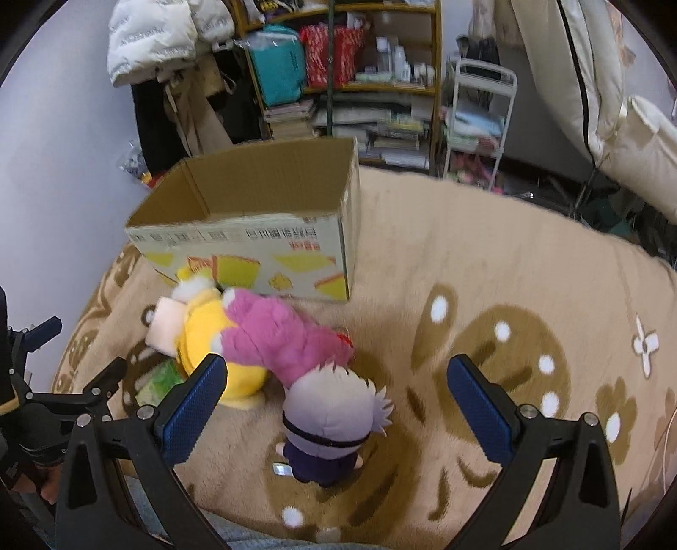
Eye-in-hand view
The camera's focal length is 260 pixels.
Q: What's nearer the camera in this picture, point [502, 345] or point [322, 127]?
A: point [502, 345]
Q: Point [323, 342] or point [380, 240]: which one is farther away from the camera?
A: point [380, 240]
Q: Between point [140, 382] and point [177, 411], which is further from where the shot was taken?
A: point [140, 382]
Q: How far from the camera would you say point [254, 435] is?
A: 20.6 centimetres
